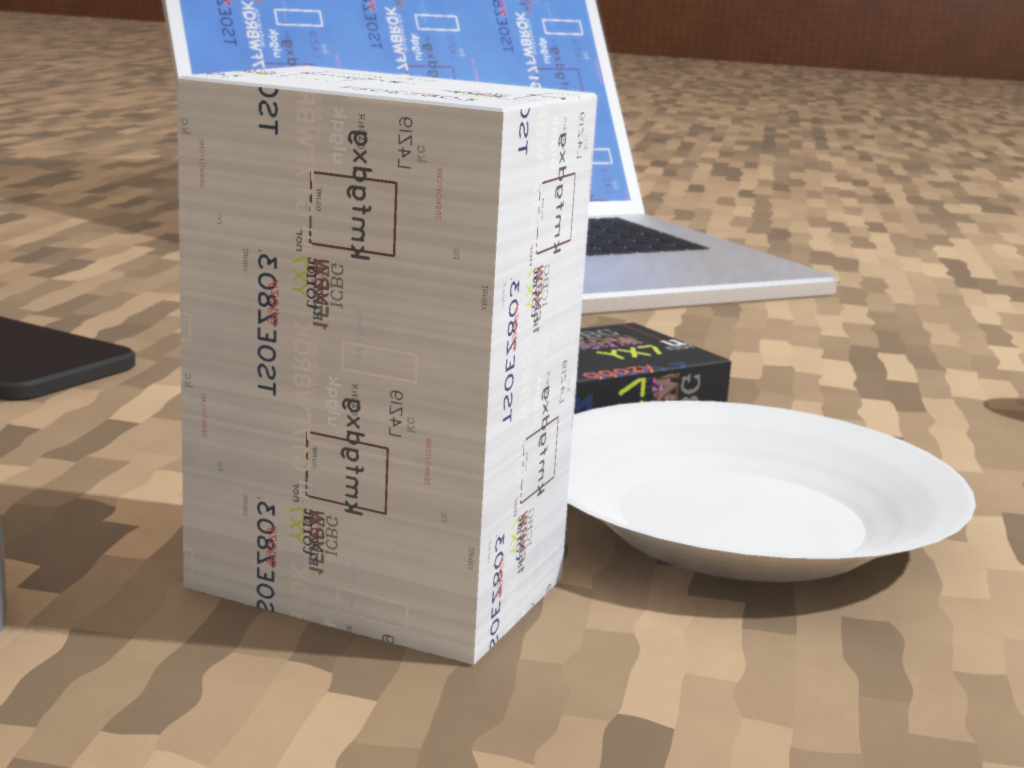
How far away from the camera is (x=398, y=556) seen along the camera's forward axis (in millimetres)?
376

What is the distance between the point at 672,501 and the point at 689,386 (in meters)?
0.10

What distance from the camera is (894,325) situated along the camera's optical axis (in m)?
0.78

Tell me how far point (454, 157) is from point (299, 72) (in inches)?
3.21

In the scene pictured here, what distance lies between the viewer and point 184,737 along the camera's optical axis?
0.33 m

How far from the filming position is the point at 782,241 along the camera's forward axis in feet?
3.32

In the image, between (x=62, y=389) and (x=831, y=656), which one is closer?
(x=831, y=656)

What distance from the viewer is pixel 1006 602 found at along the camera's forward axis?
43.4 cm

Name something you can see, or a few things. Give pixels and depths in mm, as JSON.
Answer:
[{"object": "plate", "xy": [759, 488], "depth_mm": 507}]

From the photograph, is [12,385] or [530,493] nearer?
[530,493]

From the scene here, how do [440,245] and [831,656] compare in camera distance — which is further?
[831,656]

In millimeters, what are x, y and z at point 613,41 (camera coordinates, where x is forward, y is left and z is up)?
(3167, -231, 780)

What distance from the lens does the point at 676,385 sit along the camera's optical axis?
1.876ft

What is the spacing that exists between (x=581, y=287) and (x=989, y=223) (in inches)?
32.90

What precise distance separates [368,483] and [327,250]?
63 mm

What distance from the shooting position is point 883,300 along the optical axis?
2.757 ft

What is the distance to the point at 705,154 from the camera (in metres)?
1.48

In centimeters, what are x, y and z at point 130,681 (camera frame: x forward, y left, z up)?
(35.7, 9.8, -7.6)
